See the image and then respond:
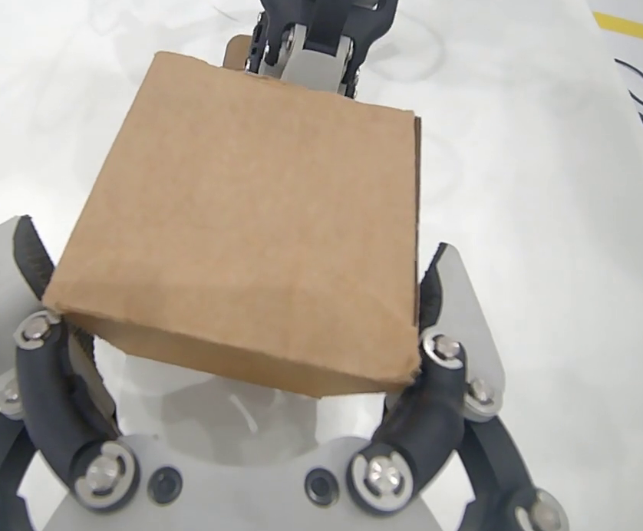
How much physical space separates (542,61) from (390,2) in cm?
21.0

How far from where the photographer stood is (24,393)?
0.063 m

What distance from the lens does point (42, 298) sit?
68 mm

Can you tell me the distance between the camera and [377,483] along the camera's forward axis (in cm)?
6.4

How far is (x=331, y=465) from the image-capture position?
0.067 m

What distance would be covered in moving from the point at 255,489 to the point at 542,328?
173mm

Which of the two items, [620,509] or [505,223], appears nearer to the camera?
[620,509]

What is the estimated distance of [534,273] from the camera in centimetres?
20.4

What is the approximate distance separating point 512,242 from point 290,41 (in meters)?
0.153

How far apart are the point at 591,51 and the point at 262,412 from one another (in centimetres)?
35.9

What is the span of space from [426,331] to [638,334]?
6.99 inches

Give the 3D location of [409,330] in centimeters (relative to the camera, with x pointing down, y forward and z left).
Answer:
(1.3, 8.3, -1.8)

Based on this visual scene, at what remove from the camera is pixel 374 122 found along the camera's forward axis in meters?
0.106

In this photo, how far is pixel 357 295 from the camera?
0.269 ft

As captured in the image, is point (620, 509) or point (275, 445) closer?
point (275, 445)

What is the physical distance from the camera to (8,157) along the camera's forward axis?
0.148m

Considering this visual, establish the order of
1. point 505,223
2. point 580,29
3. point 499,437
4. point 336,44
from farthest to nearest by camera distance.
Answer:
point 580,29, point 505,223, point 336,44, point 499,437

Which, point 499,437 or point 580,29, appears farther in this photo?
point 580,29

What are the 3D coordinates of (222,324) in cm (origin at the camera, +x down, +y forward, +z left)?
(1.2, 7.2, 1.9)

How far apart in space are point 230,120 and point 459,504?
0.521 feet

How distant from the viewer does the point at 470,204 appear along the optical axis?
0.211 metres

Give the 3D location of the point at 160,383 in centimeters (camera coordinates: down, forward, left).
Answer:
(4.6, 13.7, 6.1)

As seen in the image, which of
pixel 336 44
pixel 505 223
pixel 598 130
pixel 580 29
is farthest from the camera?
pixel 580 29
